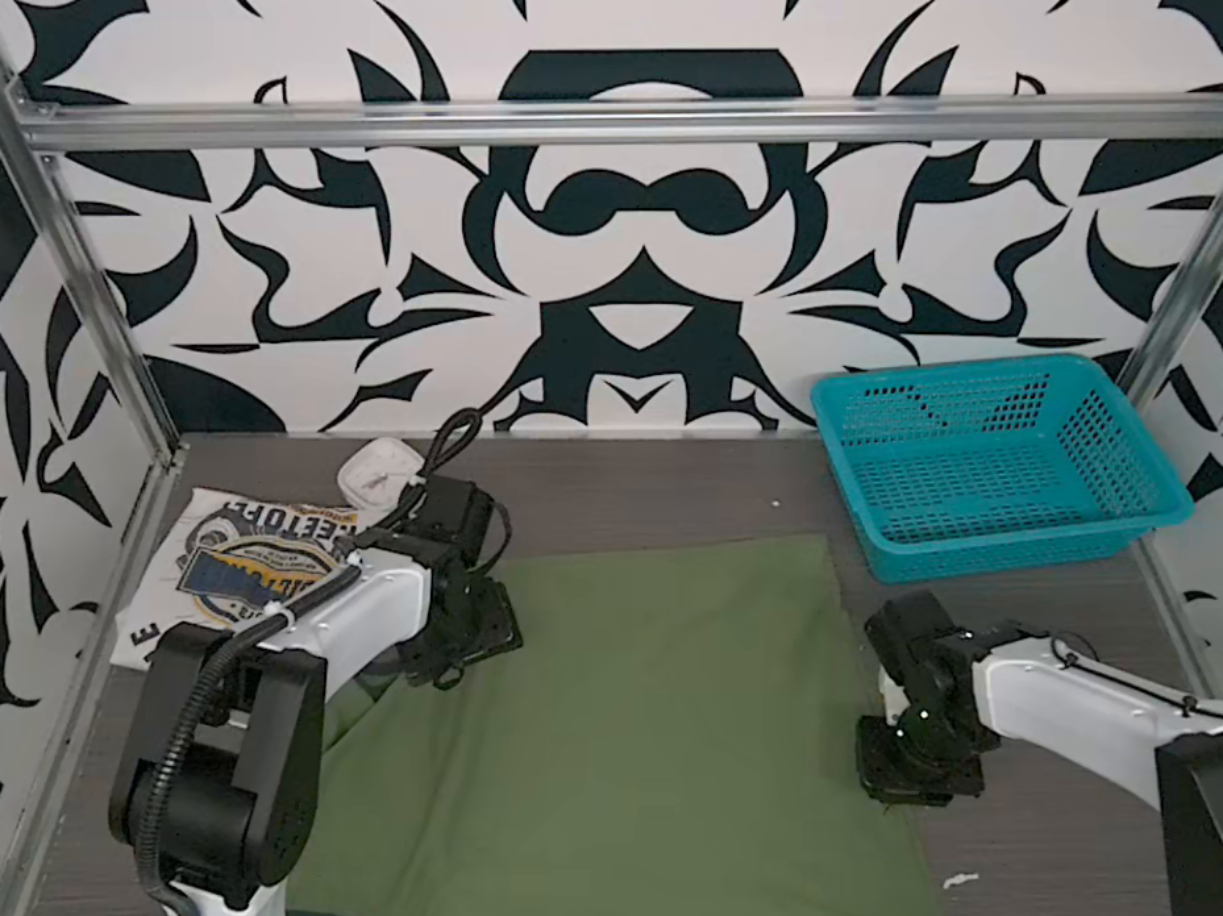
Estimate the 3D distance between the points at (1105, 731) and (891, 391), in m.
0.657
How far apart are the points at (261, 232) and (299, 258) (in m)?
0.046
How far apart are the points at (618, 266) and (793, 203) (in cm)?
19.7
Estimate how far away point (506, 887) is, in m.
0.875
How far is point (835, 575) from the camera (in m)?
1.089
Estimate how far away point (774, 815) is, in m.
0.924
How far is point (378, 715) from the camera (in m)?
0.965
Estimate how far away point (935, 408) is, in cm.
119.0
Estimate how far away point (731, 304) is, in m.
1.138
